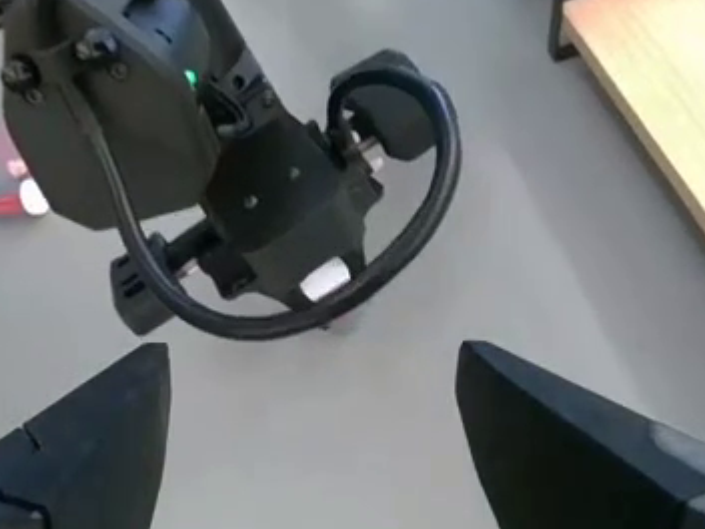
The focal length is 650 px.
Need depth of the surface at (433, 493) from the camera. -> Depth: 347 millimeters.
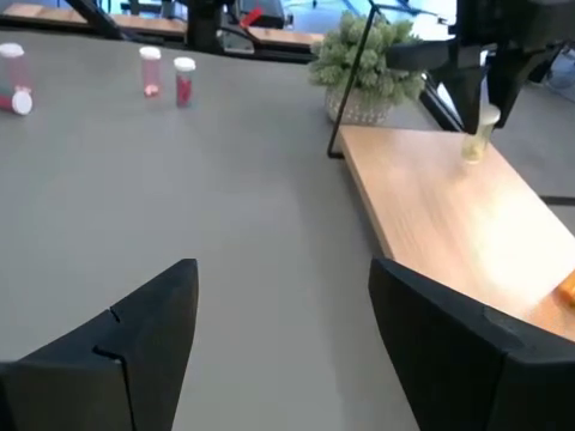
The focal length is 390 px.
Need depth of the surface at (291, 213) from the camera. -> Depth: 414 millimeters.
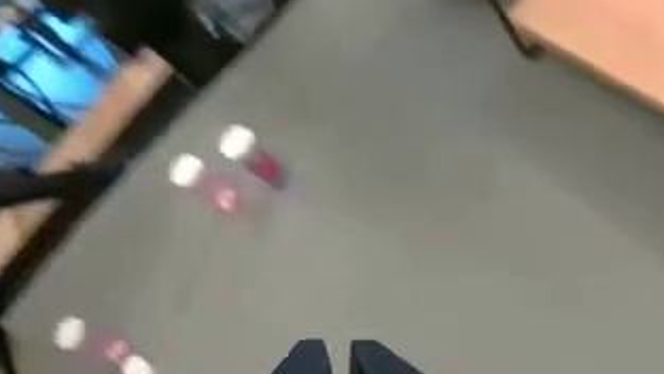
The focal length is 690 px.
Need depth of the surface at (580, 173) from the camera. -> Depth: 416 millimeters.
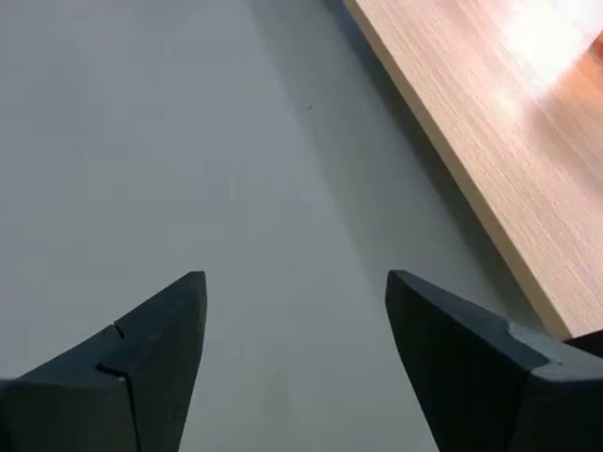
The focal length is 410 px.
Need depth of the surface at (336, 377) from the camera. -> Depth: 210 millimeters.
